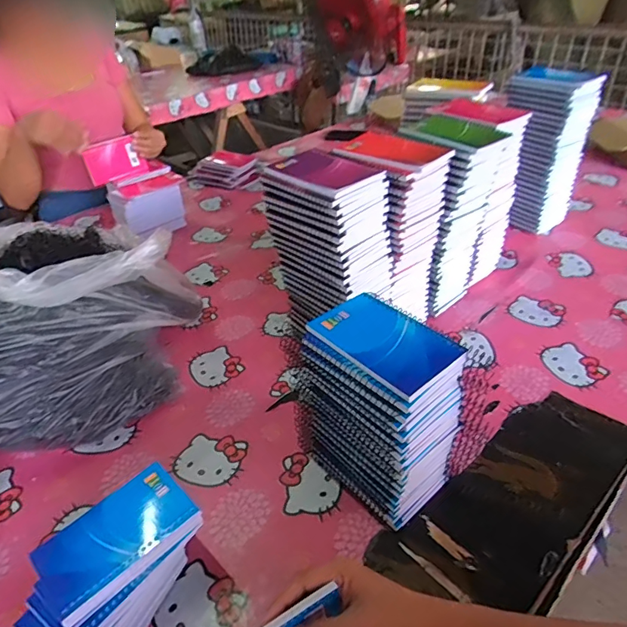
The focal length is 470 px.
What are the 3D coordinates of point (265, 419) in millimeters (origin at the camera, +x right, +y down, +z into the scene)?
(-65, 143, 635)

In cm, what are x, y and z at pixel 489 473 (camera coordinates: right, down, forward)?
(20.9, 18.9, 55.7)

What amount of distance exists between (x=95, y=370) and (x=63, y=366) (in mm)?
39

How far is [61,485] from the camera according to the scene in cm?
58.2

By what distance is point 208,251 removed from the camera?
1032 millimetres

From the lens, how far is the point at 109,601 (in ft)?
1.33

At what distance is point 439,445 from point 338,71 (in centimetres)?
241.3

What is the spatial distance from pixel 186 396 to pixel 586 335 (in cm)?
63.0

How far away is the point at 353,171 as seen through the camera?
0.56 m

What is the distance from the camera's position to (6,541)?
0.53 m

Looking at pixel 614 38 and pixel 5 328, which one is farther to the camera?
pixel 614 38

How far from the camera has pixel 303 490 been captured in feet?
1.80

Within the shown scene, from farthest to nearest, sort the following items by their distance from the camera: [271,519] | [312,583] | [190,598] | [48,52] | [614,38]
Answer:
[614,38] → [48,52] → [271,519] → [190,598] → [312,583]

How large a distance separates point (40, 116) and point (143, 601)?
0.92 meters

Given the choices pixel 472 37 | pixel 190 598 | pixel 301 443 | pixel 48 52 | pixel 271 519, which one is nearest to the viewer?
pixel 190 598

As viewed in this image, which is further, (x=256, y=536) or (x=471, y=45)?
(x=471, y=45)

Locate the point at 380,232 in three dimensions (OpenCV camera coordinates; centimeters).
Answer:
(8.5, -10.2, 59.5)

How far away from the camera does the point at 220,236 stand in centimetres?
107.3

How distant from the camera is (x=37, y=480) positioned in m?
0.59

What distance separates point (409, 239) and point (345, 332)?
0.775ft

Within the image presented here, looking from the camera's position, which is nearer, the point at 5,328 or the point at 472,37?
the point at 5,328

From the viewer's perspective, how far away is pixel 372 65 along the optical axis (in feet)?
7.53

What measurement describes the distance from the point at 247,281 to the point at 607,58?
5.485 ft
